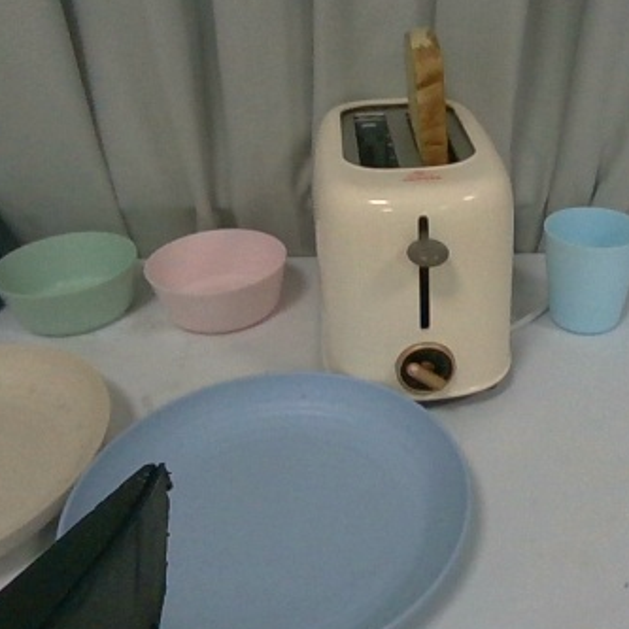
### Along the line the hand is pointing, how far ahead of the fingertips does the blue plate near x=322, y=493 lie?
26.1cm

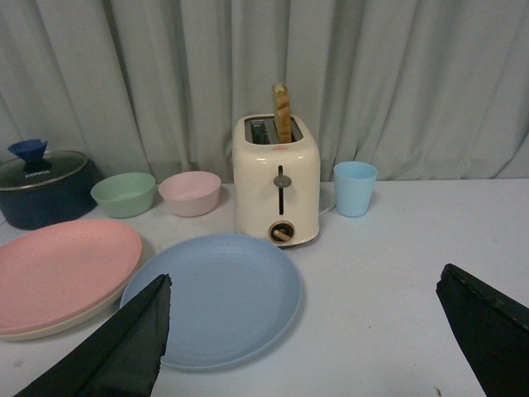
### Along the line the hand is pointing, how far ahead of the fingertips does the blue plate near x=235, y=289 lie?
25.7cm

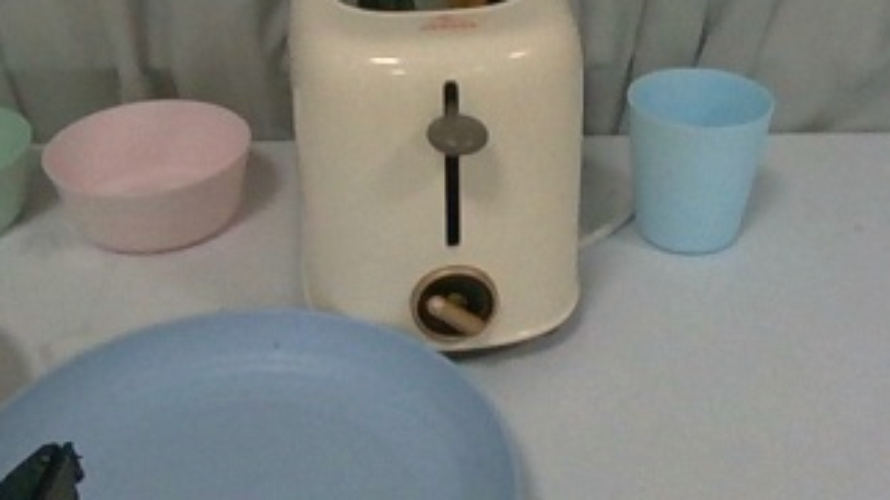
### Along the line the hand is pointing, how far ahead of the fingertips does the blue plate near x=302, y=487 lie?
26.1cm

